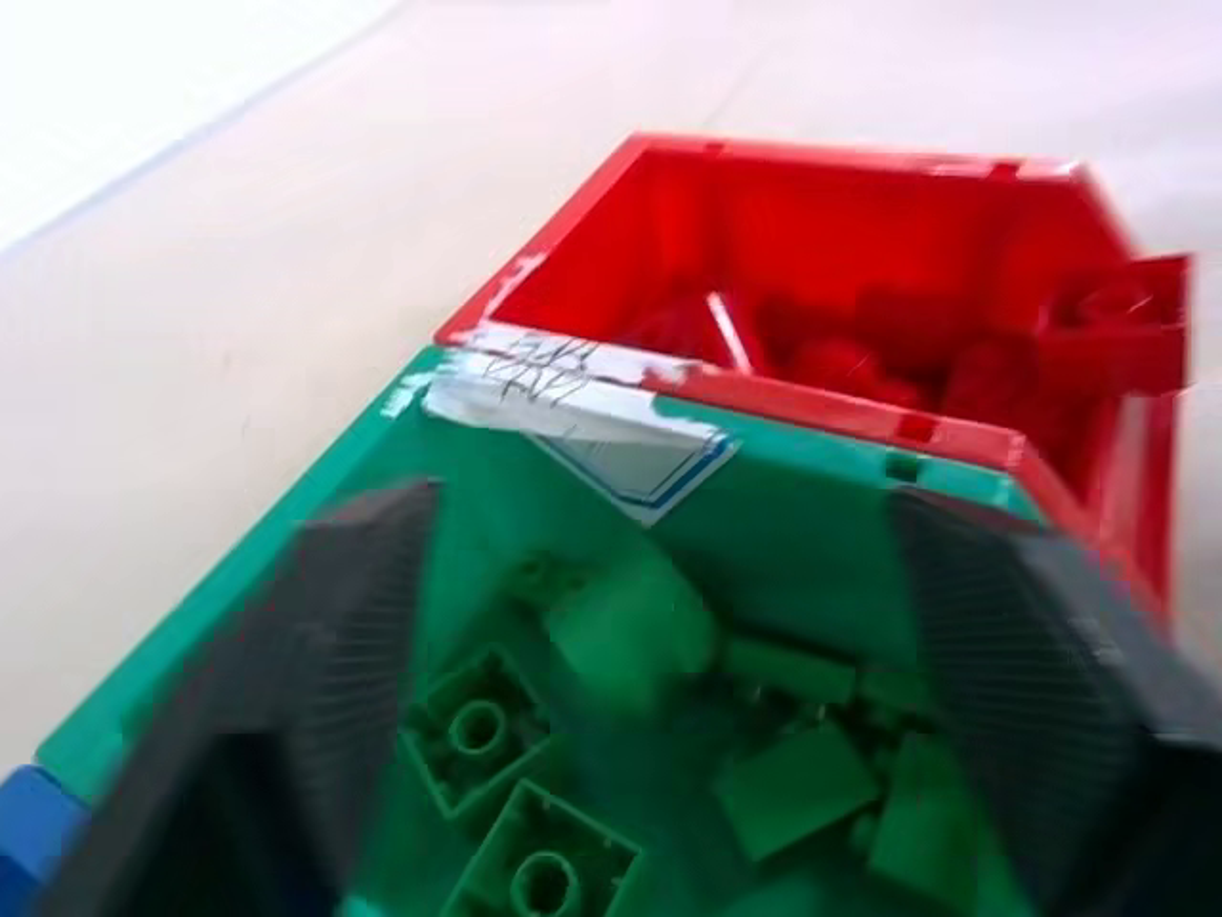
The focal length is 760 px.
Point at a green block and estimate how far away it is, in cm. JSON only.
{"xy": [545, 860], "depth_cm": 15.4}
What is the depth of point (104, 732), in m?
0.131
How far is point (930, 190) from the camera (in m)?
0.212
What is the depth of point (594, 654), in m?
0.176
